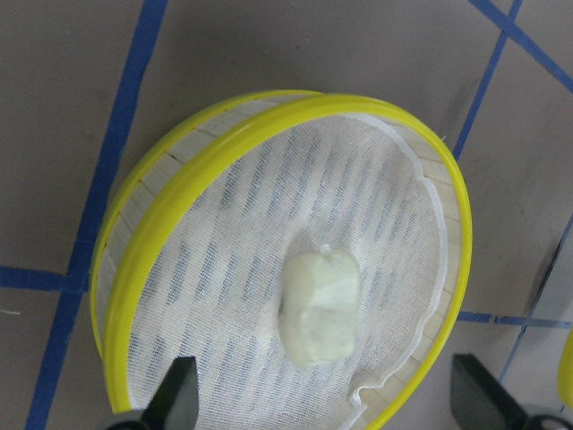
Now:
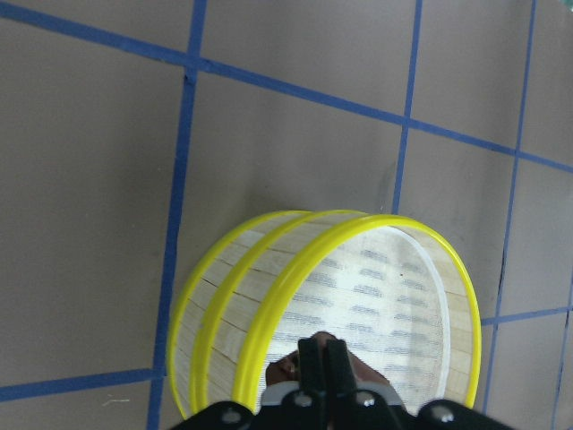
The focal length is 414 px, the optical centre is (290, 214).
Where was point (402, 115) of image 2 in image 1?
[506, 13]
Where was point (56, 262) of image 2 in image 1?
out of view
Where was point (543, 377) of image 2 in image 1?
[549, 394]
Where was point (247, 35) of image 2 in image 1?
out of view
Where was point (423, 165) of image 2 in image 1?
[510, 97]
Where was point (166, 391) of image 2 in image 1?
[82, 312]
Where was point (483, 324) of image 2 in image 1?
[512, 321]
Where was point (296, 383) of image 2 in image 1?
on the gripper
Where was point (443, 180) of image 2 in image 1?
[525, 127]
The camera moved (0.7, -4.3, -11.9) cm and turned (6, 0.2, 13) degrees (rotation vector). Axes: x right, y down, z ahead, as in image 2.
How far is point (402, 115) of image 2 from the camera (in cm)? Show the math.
In image 1: (506, 13)
Lens distortion: small
Corrected for the turn = (506, 13) rotated by (-6, -0.2, -13) degrees = (450, 24)
Parallax in y = 24 - 115 = -91 px
Pixels from centre = 24 - 214 = -190 px
Depth = (focal length · move down - pixels from centre · move ahead) / parallax = (414 · (-4.3) - (-190) · (-11.9)) / (-91) = (-1780.2 - 2261) / (-91) = -4041.2 / (-91) = 44.4 cm
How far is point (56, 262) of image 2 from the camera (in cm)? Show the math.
In image 1: out of view, so can't triangulate
Depth ≈ 27.3 cm
